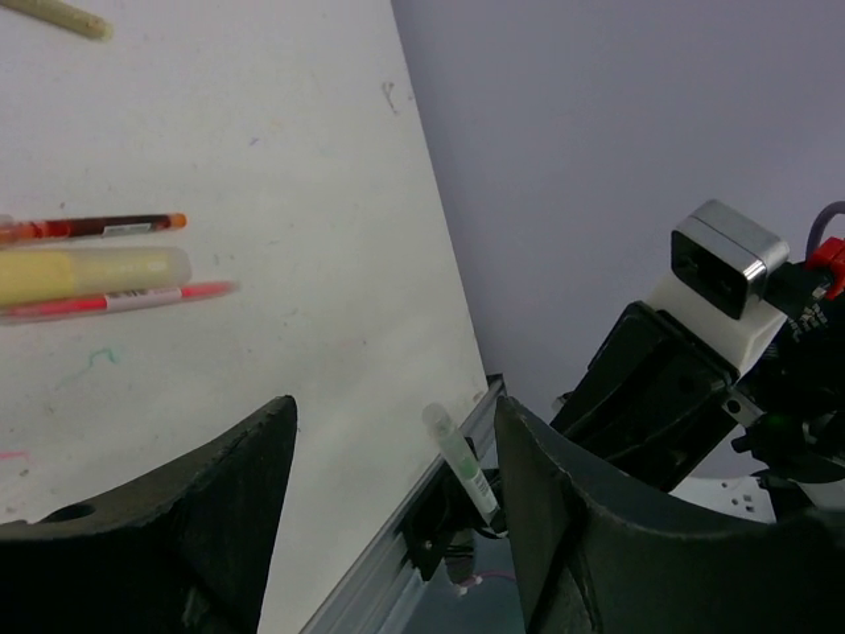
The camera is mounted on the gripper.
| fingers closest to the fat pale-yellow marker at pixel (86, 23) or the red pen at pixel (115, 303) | red pen |
